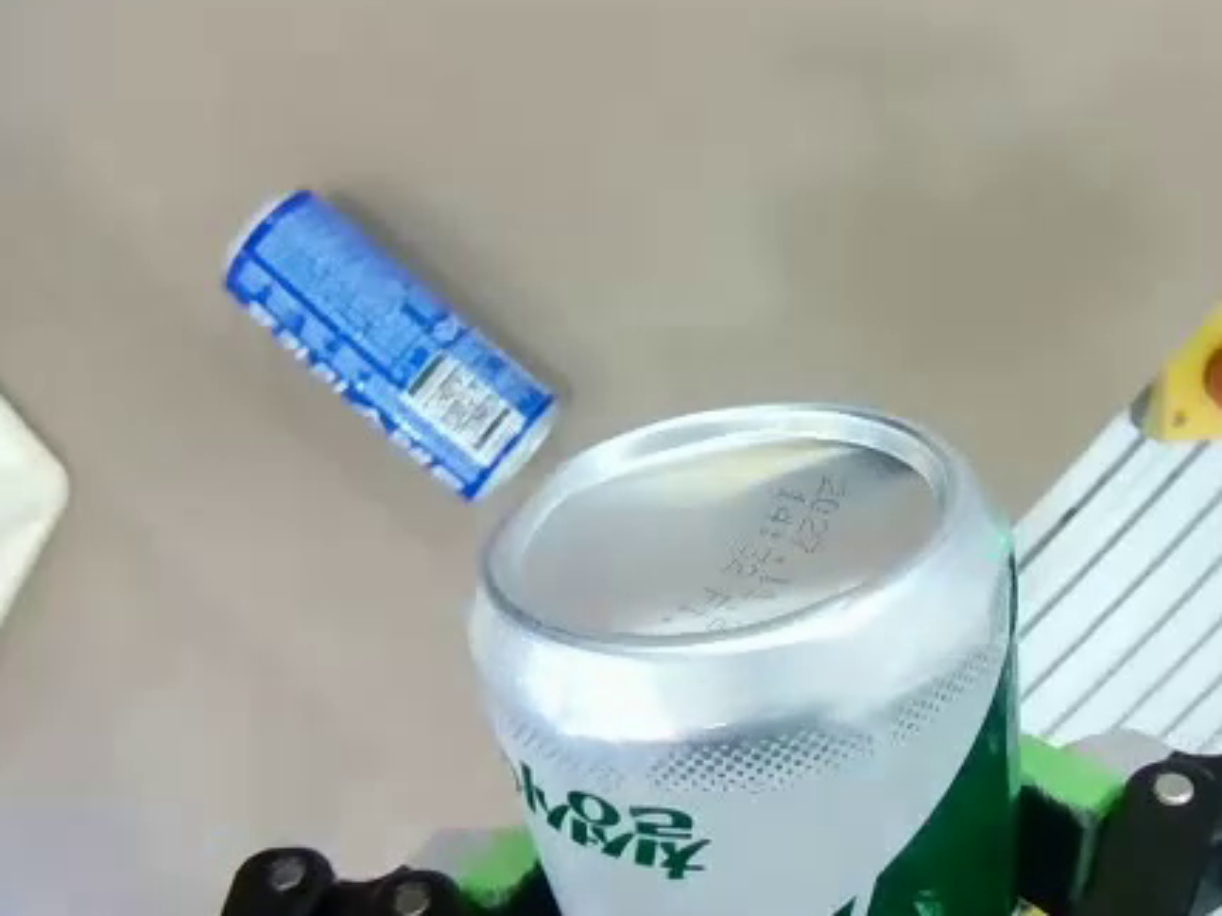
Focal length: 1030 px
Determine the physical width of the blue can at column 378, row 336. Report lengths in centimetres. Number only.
5.2
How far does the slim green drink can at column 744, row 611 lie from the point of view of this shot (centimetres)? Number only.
8.6
